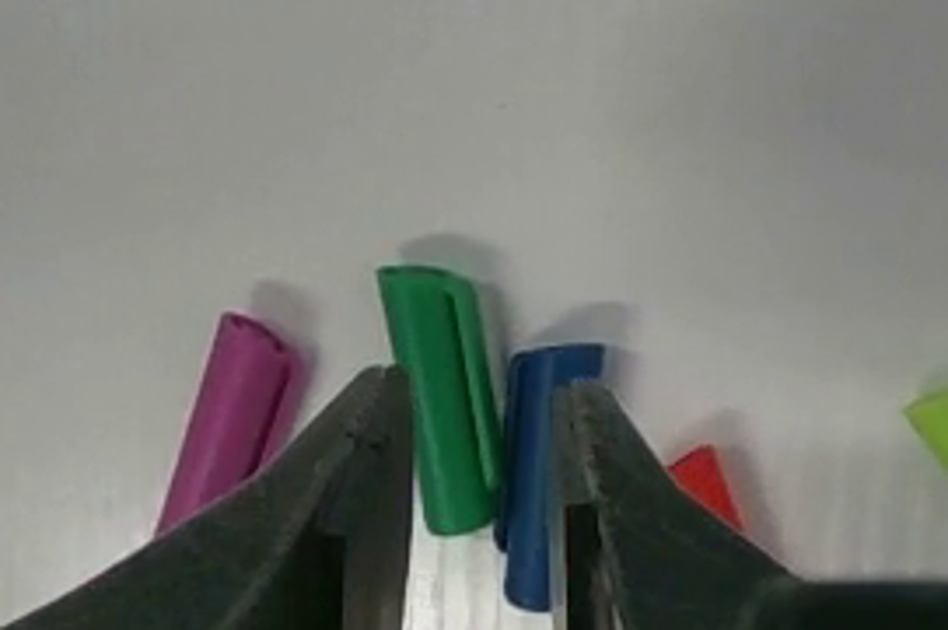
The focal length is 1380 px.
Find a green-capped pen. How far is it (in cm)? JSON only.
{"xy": [432, 313], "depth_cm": 20.8}
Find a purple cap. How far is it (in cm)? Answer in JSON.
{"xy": [253, 372], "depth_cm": 21.5}
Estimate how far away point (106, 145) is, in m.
0.223
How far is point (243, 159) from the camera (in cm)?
21.9
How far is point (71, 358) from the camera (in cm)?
22.8
